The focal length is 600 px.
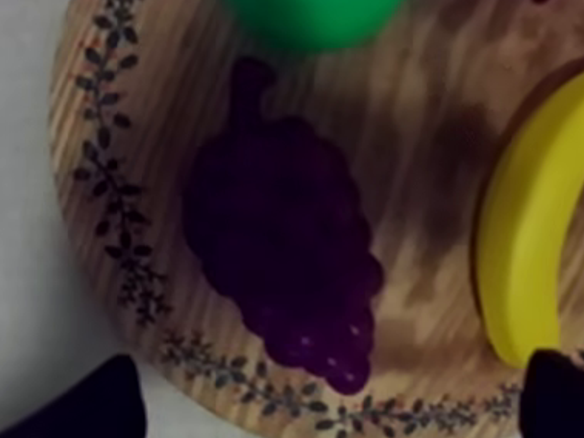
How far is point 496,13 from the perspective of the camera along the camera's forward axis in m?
0.229

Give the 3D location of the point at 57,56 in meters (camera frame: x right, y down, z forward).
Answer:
(-0.090, -0.062, 0.211)

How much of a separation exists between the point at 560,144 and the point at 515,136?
27mm

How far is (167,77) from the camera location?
0.723 feet

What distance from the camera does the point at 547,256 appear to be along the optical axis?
0.718 feet

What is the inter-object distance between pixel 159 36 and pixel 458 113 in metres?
0.123

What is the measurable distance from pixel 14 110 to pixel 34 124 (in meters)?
0.011

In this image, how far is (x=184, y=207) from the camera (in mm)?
213

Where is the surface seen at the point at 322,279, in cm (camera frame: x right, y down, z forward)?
(1.1, 2.1, 20.8)

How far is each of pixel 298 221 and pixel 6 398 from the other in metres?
0.168

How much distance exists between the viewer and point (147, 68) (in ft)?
0.717

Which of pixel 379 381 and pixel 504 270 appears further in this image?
pixel 379 381

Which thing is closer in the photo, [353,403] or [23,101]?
[23,101]

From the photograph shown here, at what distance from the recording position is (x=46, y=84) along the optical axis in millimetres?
223

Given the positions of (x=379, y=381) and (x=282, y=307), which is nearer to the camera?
(x=282, y=307)

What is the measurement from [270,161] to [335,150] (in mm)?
23

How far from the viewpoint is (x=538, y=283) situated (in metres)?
0.222

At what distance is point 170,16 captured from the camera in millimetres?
215

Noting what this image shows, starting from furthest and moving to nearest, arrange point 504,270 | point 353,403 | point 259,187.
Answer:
point 353,403, point 504,270, point 259,187

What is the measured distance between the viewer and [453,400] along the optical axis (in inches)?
10.20

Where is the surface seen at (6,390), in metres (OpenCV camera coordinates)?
(-0.136, 0.078, 0.250)

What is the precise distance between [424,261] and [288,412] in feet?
0.290

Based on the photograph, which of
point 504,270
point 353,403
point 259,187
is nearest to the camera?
point 259,187
